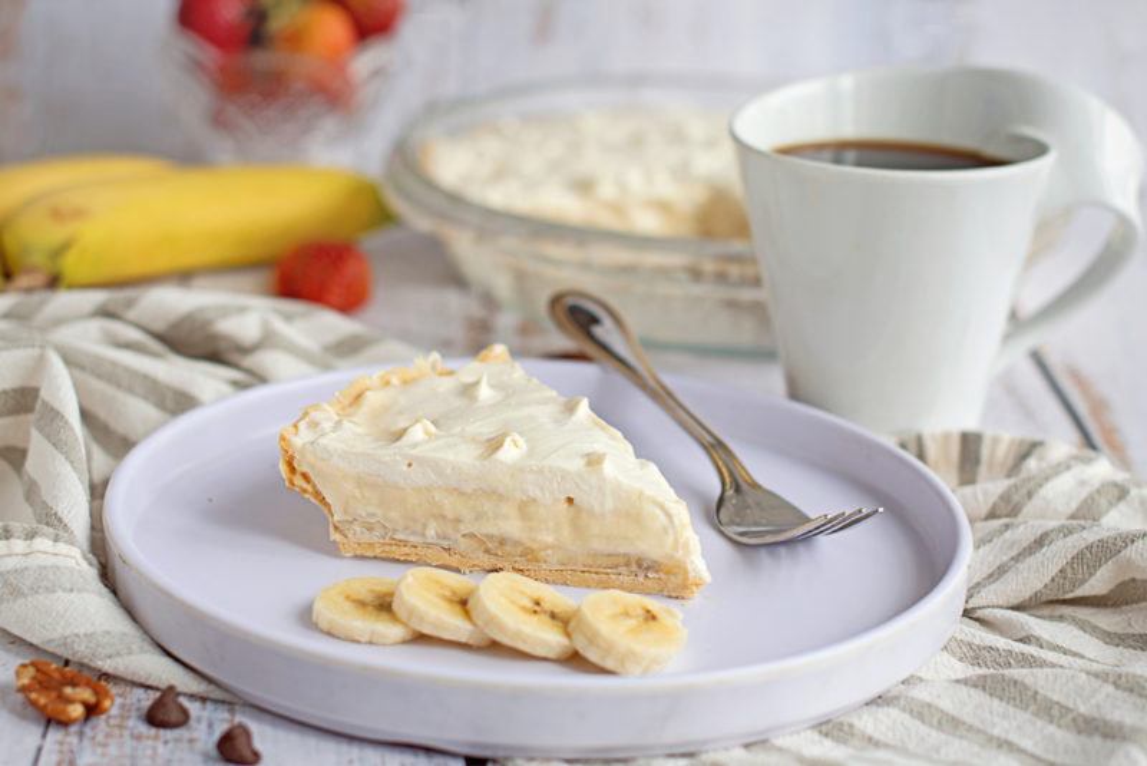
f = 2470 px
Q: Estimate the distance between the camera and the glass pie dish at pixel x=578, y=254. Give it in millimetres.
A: 834 mm
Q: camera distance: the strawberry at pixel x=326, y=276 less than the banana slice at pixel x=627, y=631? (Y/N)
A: N
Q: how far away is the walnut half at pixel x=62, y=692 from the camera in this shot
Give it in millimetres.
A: 603 mm
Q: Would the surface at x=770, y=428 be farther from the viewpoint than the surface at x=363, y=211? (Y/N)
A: N
